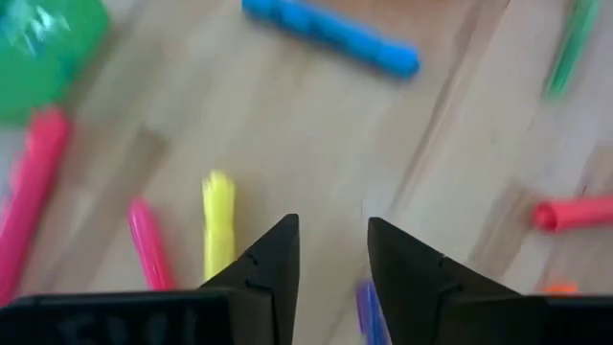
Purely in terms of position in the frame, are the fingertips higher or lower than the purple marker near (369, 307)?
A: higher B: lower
A
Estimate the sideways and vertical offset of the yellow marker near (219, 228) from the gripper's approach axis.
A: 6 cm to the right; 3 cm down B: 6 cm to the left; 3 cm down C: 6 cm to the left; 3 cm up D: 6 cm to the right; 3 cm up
B
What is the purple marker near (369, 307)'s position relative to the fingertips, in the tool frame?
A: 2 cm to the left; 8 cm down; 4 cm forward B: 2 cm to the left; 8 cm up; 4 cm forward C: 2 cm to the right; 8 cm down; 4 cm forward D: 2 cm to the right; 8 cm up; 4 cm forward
C
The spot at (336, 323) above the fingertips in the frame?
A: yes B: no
B
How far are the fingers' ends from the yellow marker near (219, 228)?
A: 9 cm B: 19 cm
A
